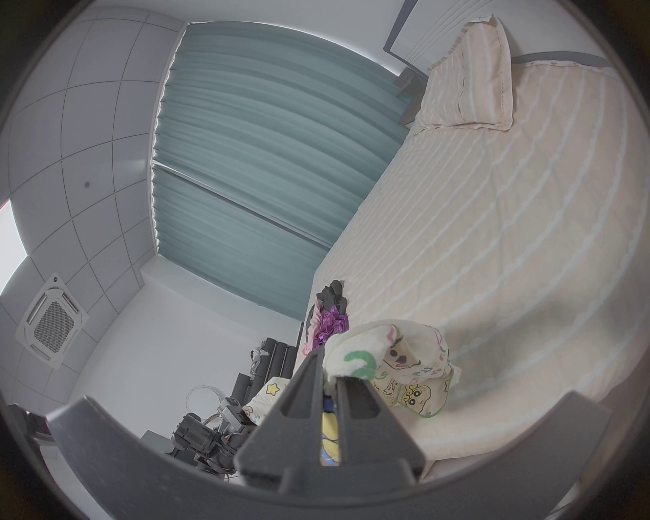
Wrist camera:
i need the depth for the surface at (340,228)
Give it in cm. 180.5 cm.
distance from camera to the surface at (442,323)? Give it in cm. 31.6 cm.
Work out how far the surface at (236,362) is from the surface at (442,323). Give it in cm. 285.3 cm.
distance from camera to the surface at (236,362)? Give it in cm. 223.5 cm.
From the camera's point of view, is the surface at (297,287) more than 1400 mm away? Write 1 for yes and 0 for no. 1
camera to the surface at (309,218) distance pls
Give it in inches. 70.0 in.
